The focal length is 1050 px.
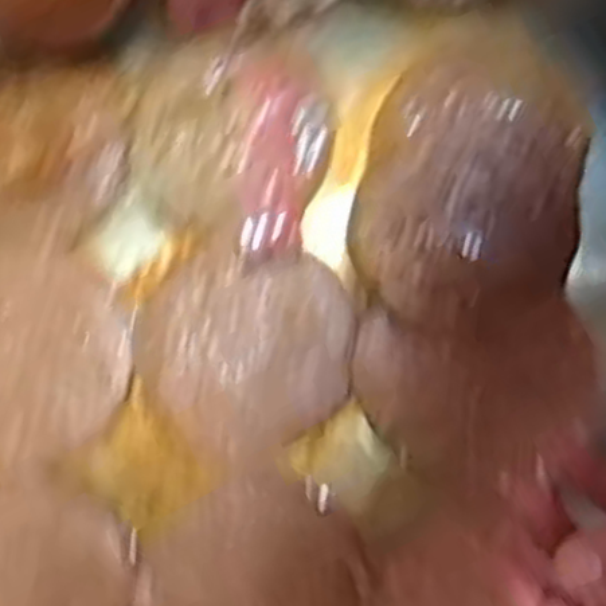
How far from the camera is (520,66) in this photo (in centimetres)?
48.9

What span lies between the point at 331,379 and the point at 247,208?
88 mm

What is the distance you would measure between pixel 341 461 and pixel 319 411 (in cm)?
2.4

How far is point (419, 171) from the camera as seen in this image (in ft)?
1.539

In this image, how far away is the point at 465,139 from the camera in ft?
1.552

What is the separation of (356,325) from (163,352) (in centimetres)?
9.2

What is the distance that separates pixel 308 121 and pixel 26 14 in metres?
0.160

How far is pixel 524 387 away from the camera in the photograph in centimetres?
47.1

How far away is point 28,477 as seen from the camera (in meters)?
0.487

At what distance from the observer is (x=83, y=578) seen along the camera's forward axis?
477 millimetres

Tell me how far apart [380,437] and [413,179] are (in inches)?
4.58

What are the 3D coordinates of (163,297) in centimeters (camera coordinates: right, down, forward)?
(-6.6, -0.3, 49.6)

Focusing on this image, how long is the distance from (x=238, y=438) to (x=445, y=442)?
0.305 feet

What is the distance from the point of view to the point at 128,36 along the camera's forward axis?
528 millimetres

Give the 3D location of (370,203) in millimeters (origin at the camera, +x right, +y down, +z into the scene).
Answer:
(30, -45, 470)

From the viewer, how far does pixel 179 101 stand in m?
0.499

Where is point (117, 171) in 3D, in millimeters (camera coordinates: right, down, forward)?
(-91, -64, 505)

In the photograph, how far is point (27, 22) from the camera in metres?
0.519
